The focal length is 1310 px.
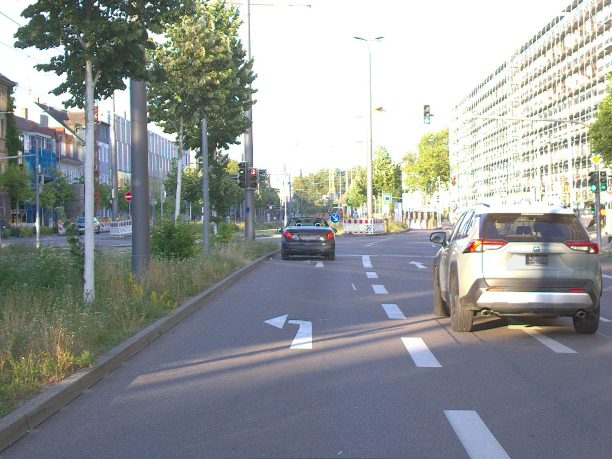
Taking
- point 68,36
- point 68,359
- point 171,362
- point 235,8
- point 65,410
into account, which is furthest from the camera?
point 235,8

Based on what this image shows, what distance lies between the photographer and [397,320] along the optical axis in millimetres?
18863

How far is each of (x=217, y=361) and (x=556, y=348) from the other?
13.9ft

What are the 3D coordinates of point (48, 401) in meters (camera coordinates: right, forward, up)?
(-1.97, 10.01, -1.30)

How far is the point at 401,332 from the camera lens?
56.0 feet

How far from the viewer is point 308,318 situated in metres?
19.1

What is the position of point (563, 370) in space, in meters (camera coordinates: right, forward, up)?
(2.57, 13.04, -1.40)

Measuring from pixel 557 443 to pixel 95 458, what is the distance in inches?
122

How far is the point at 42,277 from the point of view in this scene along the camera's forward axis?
18619 millimetres

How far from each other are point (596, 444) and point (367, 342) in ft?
22.8

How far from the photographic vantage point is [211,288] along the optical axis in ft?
75.8

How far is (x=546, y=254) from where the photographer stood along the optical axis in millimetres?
15383

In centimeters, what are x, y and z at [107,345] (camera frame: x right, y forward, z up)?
(-202, 1331, -116)

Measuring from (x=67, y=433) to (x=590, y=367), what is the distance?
638cm

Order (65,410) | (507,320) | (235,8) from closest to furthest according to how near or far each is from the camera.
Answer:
(65,410) → (507,320) → (235,8)

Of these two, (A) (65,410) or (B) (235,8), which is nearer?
(A) (65,410)

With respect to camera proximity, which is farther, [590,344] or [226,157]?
[226,157]

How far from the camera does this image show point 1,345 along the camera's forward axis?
12.3 meters

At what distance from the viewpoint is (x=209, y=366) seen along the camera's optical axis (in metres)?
13.1

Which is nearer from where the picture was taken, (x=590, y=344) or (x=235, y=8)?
(x=590, y=344)

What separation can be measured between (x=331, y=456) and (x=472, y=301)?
7919mm

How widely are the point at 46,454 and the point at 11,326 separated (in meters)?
5.74

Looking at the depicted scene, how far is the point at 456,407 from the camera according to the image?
1044 cm
